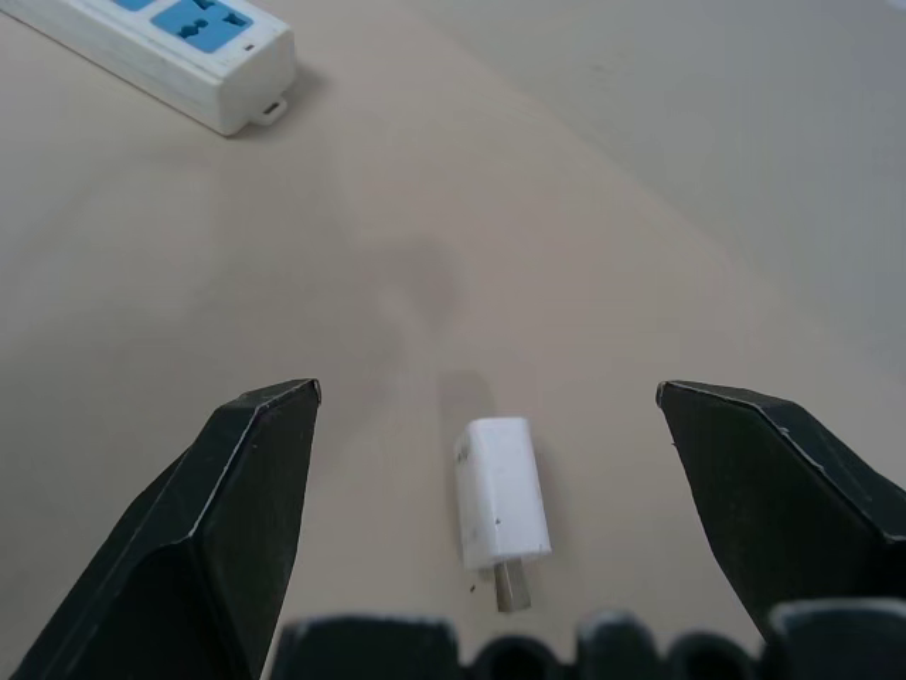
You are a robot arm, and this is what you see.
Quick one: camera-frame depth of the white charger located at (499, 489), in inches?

6.9 in.

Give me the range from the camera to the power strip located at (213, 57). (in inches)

9.8 in.

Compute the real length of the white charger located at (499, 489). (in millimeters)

65 mm.

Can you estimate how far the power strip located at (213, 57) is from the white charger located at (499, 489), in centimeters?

22.5 cm.

